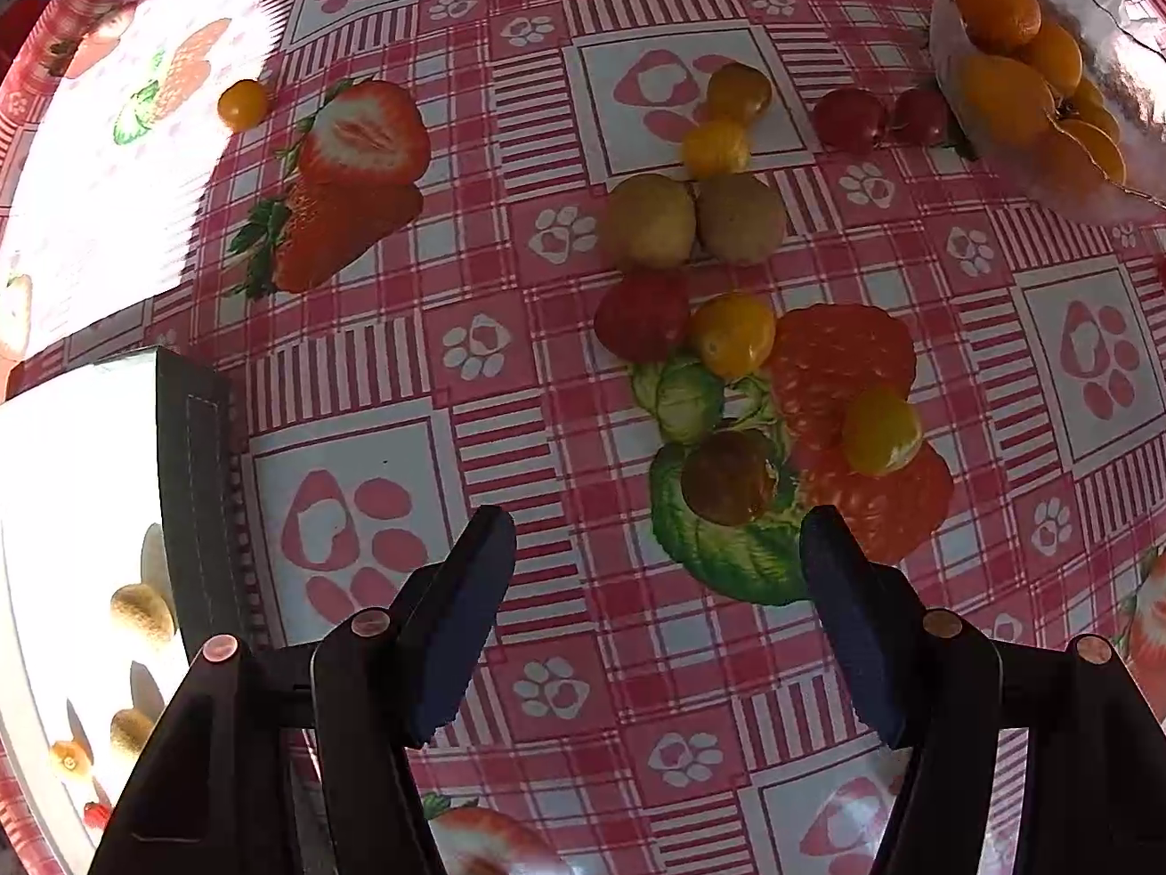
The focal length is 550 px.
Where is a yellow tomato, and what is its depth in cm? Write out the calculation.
Position in the image: (732, 328)
Edge pixels: (698, 354), (773, 313)
Size in pixels = sqrt((773 - 698)^2 + (354 - 313)^2) = 85 px
Physical size ≈ 2.1 cm
Distance from the camera = focal length * physical size / size in pixels = 550 * 2.1 / 85 = 13.6 cm
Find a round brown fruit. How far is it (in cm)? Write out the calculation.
Position in the image: (728, 477)
Edge pixels: (728, 430), (728, 526)
Size in pixels = 526 - 430 = 96 px
Physical size ≈ 2.3 cm
Distance from the camera = focal length * physical size / size in pixels = 550 * 2.3 / 96 = 13.2 cm
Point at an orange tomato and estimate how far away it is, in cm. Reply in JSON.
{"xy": [243, 103], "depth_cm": 15.0}
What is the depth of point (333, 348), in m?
0.143
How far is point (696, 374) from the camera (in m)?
0.145
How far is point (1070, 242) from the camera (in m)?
0.163
